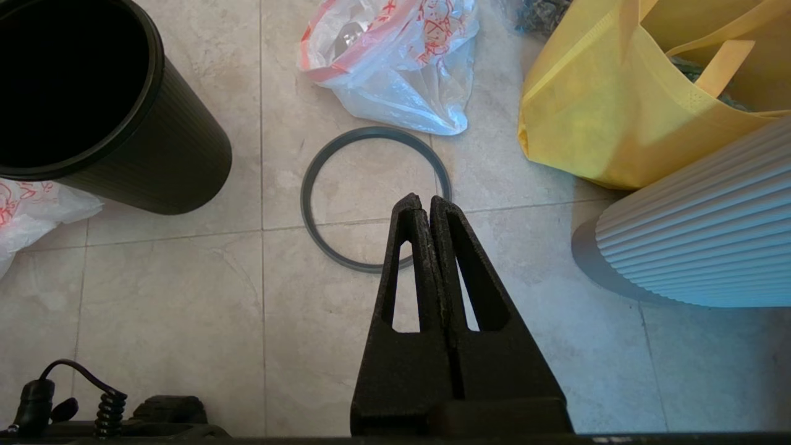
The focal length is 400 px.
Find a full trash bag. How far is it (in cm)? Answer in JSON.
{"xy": [395, 55], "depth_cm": 57.6}
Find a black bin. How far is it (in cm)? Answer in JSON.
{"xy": [93, 105], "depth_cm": 61.2}
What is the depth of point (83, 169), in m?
0.432
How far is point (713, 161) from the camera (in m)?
0.360
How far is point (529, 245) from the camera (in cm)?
66.2
